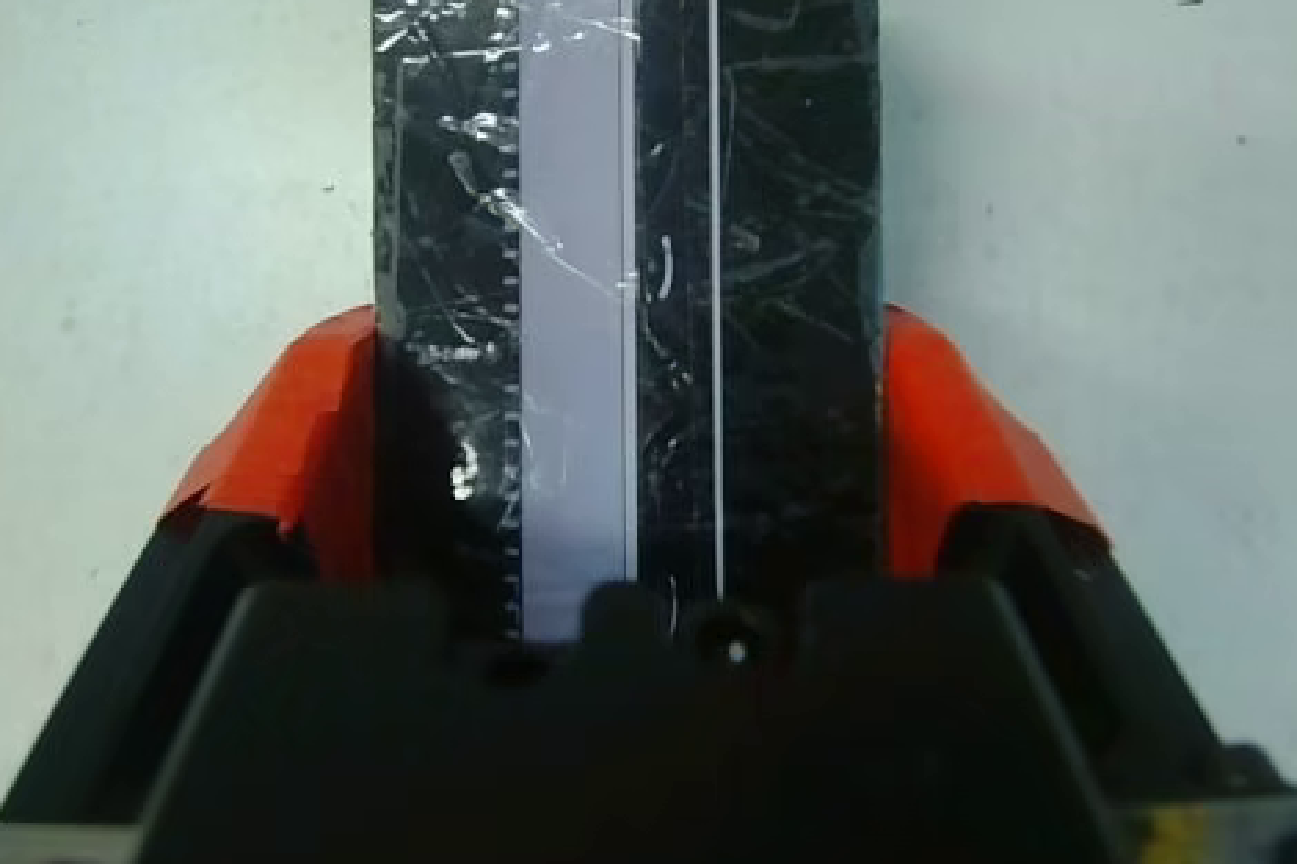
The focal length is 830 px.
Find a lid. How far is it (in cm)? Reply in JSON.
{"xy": [619, 117], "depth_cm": 10.4}
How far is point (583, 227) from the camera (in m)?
0.104
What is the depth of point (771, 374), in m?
0.101
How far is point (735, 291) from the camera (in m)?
0.102
